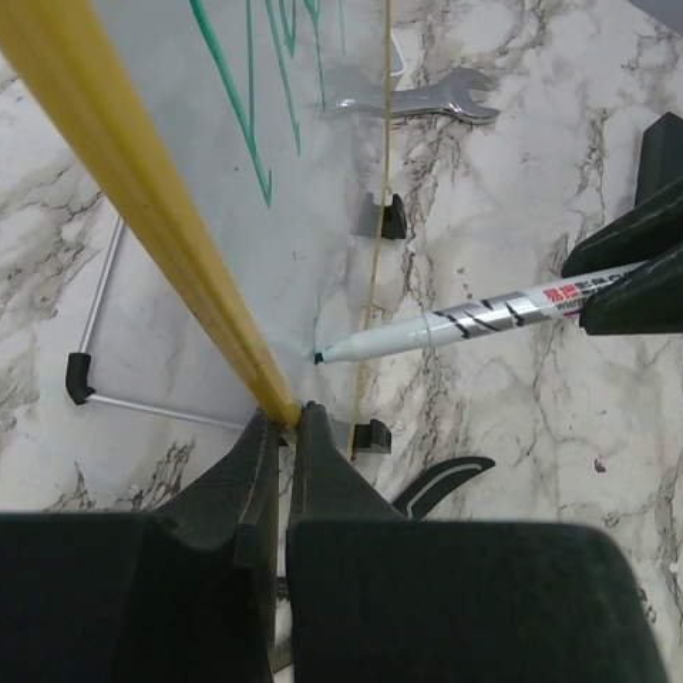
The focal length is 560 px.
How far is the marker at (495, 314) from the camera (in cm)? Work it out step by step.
True span ≈ 8.1 cm
Opposite edges: (314, 359), (604, 288)
Apparent span = √((604 - 314)² + (359 - 288)²) = 299 px
Distance = focal length · true span / apparent span = 560 · 8.1 / 299 = 15.2 cm
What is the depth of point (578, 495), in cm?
34.6
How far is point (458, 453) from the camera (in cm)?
33.3
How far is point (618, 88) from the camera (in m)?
0.48
